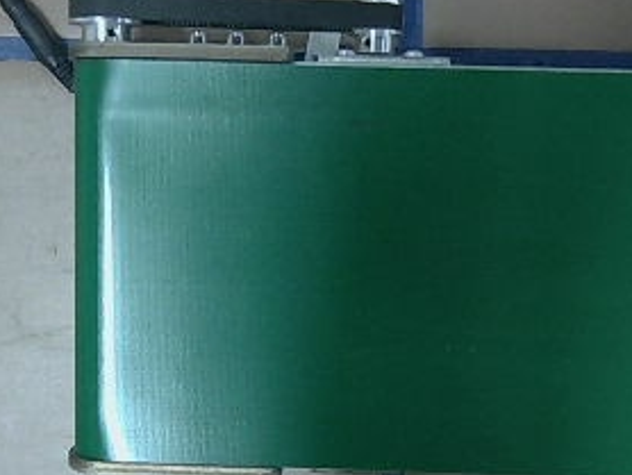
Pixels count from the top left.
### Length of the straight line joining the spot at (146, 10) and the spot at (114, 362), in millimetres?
127

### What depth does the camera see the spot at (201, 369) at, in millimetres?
383

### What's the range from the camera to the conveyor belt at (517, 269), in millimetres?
383

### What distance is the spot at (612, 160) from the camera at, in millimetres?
380

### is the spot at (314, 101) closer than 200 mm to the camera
No.

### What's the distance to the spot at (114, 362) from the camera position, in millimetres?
382

